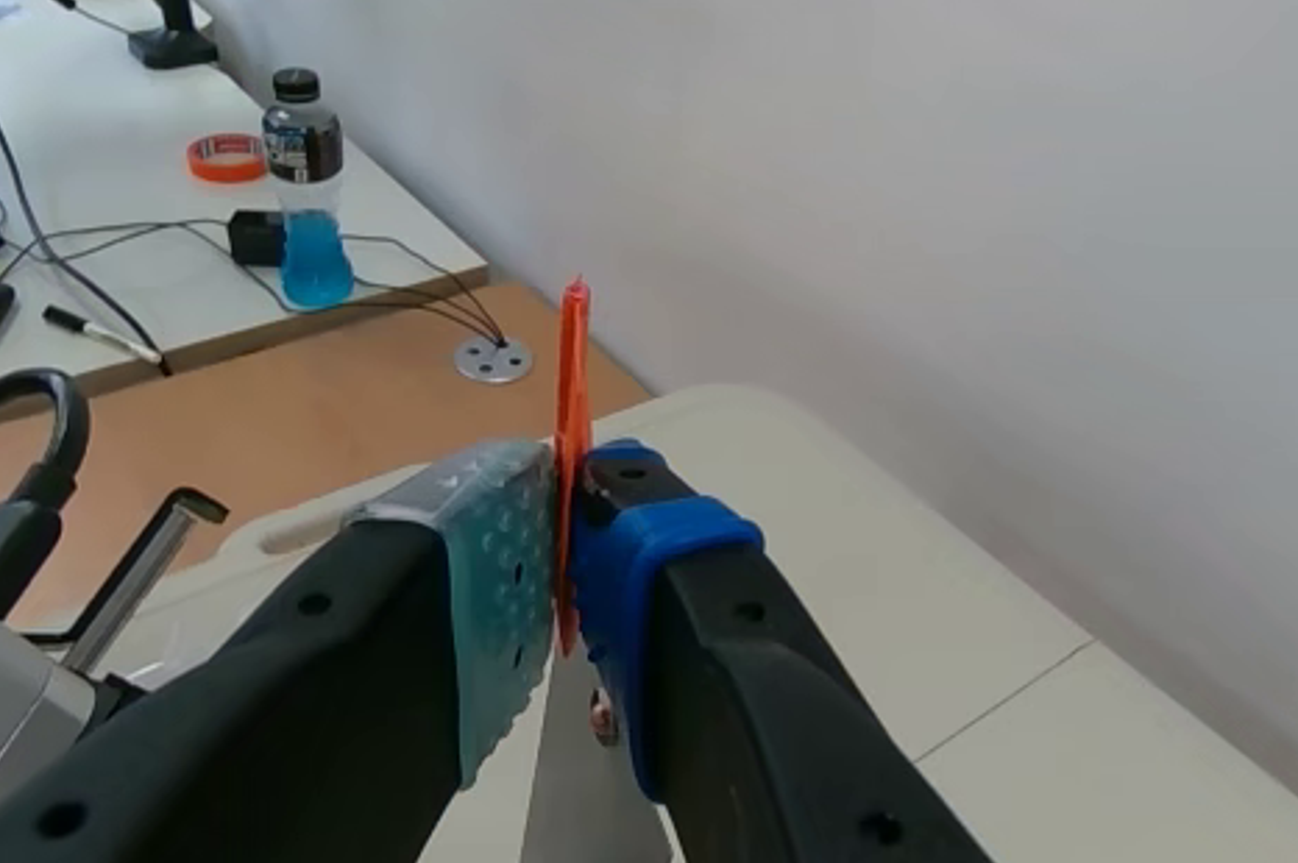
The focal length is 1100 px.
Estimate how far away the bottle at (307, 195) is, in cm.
104.0
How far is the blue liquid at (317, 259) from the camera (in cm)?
106.5
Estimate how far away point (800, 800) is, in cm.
6.8
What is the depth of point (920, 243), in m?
0.722
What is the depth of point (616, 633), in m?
0.108
